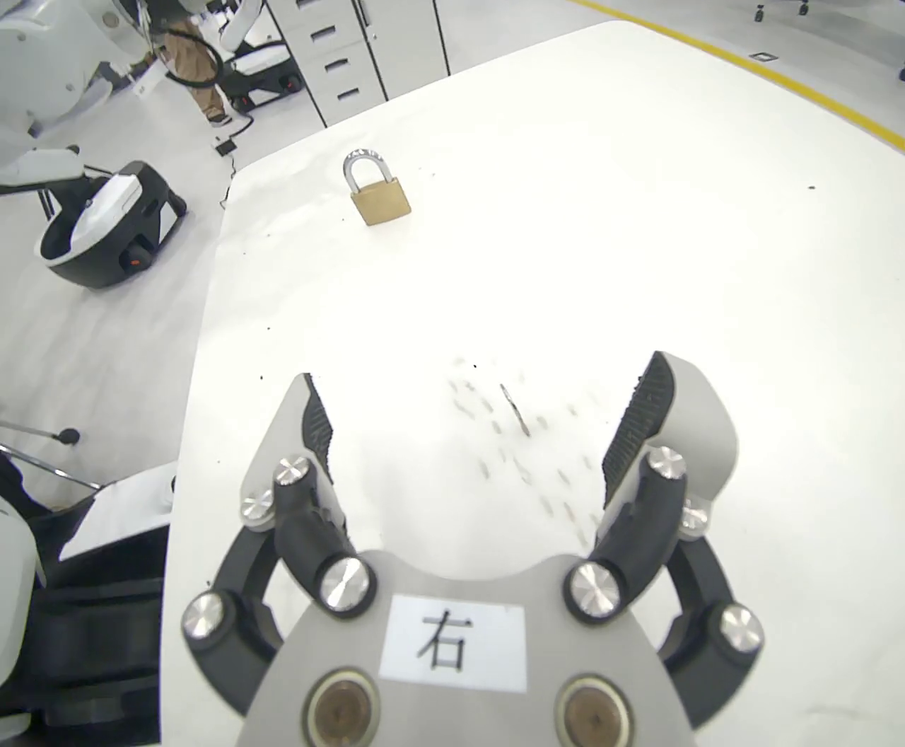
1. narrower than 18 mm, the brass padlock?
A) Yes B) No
B)
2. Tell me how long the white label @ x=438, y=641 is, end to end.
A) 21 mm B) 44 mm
A)
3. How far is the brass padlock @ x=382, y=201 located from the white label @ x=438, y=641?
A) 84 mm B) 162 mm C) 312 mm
C)
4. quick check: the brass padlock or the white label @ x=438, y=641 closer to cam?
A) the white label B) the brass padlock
A)
